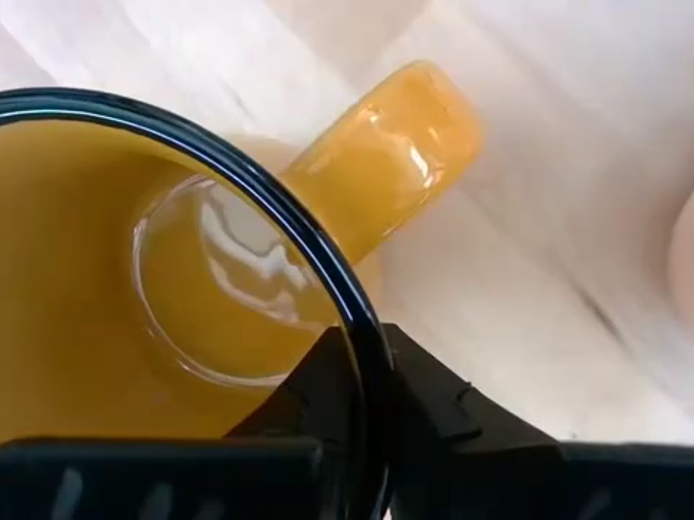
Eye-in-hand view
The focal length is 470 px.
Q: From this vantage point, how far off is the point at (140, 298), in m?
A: 0.153 metres
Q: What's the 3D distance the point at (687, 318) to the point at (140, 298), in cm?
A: 18.9 centimetres
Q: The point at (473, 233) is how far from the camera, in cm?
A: 18.4 centimetres
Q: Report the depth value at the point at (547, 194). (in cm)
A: 17.5 centimetres
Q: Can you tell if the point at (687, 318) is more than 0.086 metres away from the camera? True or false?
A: True
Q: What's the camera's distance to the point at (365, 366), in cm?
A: 8.5 centimetres
